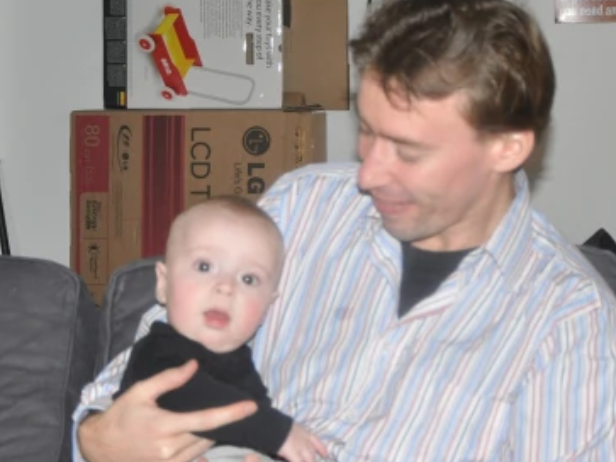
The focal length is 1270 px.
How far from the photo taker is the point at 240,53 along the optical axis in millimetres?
4005

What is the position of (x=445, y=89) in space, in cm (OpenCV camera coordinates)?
(16, -17, 148)

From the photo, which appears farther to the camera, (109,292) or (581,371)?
(109,292)

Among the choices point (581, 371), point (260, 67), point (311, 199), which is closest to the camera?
point (581, 371)

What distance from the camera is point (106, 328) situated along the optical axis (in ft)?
6.26

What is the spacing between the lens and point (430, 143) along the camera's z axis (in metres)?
1.48

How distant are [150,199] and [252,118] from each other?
16.5 inches

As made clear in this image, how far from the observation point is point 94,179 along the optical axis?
4.07m

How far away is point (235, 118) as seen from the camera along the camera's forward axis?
392 cm

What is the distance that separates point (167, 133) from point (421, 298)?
8.09 feet

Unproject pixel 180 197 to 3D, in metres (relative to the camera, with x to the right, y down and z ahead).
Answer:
(-0.40, -0.10, 3.98)

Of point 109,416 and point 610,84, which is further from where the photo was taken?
point 610,84

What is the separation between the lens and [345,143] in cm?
429

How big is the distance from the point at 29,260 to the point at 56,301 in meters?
0.09

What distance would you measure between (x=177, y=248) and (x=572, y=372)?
0.54 meters

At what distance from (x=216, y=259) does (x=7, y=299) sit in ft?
1.41

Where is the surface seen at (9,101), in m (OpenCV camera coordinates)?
(-1.03, -0.45, 4.40)

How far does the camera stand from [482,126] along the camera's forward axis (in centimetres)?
150

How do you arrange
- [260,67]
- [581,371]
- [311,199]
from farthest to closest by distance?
[260,67] > [311,199] > [581,371]

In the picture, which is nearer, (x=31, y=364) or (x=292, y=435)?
(x=292, y=435)

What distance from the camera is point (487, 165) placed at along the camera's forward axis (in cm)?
154

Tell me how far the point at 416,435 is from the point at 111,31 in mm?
2860

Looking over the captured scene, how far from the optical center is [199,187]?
13.0 feet
